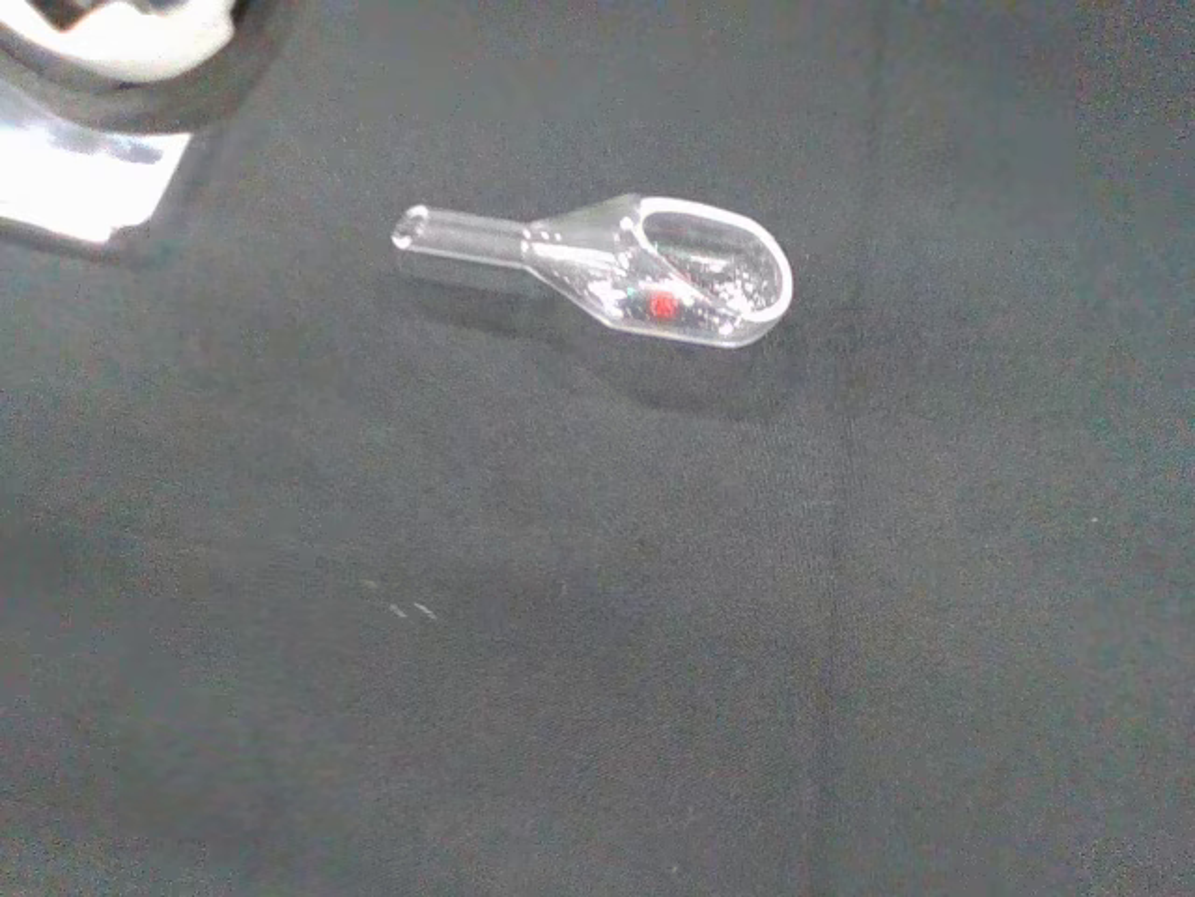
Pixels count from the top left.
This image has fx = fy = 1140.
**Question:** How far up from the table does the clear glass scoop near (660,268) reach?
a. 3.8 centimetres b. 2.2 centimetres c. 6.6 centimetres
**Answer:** b

